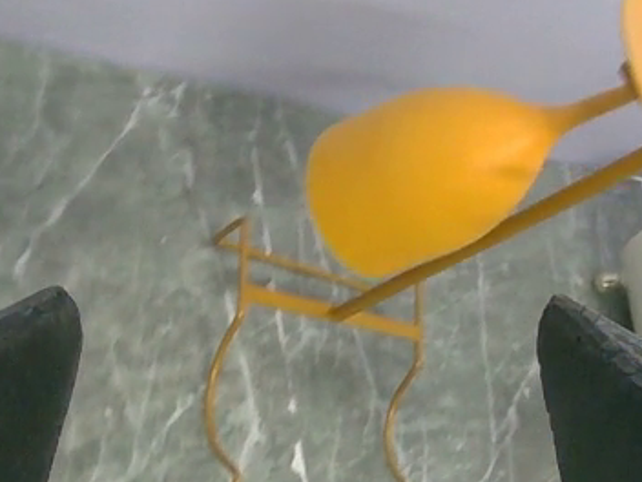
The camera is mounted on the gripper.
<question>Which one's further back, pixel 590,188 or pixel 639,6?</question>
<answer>pixel 590,188</answer>
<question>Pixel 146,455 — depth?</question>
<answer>47.1 cm</answer>
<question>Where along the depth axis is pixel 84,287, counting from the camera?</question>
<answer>48.4 cm</answer>
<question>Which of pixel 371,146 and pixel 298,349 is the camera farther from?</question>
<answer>pixel 298,349</answer>
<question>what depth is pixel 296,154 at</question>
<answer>63.3 cm</answer>
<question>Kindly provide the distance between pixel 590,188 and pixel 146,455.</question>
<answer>29.3 cm</answer>
